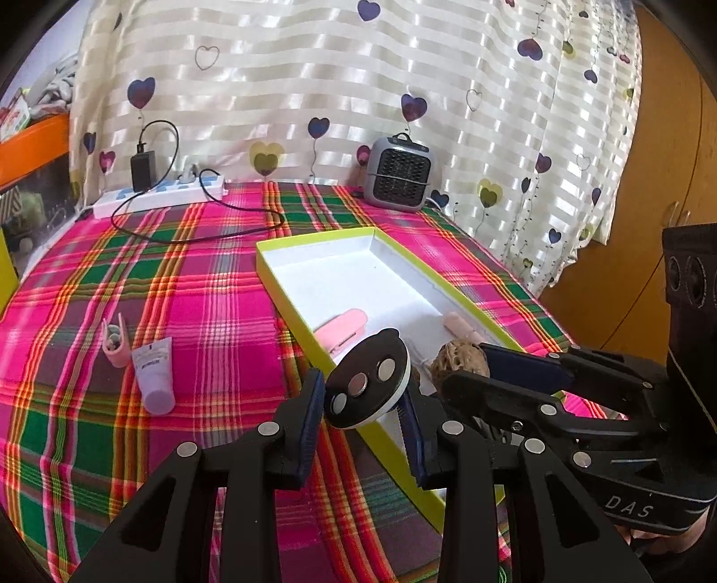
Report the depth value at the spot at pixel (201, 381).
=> About 16.6 cm
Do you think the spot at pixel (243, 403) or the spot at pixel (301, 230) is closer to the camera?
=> The spot at pixel (243, 403)
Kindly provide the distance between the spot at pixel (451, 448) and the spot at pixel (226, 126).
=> About 55.1 cm
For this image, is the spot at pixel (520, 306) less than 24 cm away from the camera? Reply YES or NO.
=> NO
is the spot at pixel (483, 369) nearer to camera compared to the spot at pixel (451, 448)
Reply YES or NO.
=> NO
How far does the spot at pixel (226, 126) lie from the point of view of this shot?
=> About 38.3 cm
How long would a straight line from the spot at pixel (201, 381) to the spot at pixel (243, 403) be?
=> About 3.5 cm
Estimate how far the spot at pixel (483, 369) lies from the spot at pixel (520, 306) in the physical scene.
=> About 26.4 cm
